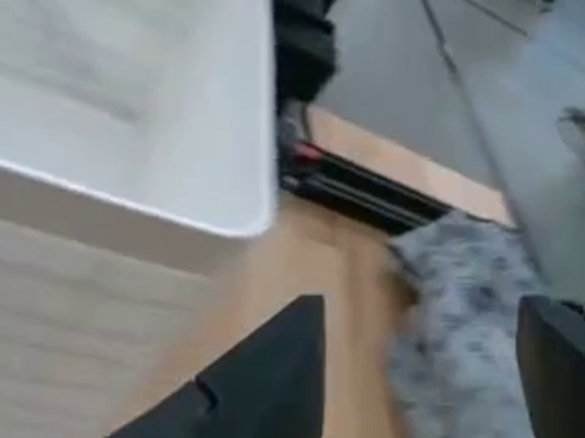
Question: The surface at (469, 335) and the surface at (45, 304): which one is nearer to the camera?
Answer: The surface at (45, 304)

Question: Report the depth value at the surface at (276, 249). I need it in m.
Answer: 0.592 m

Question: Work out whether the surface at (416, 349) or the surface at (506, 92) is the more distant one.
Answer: The surface at (506, 92)

